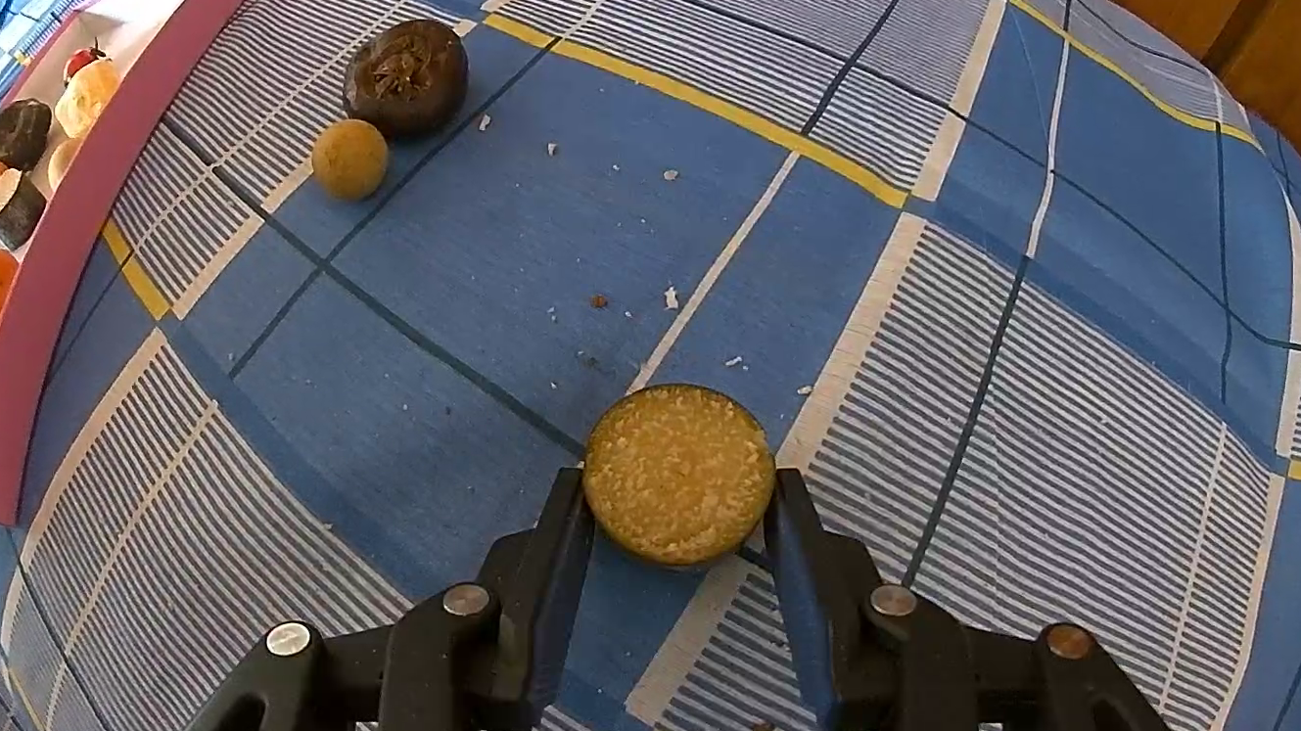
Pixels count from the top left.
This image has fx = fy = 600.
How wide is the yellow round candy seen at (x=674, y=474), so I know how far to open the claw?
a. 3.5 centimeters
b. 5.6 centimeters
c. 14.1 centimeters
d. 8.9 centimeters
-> a. 3.5 centimeters
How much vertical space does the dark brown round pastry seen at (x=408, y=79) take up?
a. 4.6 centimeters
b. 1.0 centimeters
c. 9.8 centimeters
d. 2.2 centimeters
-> d. 2.2 centimeters
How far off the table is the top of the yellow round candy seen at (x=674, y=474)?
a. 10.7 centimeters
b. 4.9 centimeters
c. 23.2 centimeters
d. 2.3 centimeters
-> d. 2.3 centimeters
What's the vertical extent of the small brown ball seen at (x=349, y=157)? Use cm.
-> 1.9 centimeters
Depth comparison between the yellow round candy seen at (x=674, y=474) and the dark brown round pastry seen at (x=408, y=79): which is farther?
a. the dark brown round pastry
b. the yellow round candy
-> a. the dark brown round pastry
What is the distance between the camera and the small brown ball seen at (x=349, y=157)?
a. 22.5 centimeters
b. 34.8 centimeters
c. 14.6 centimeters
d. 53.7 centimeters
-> c. 14.6 centimeters
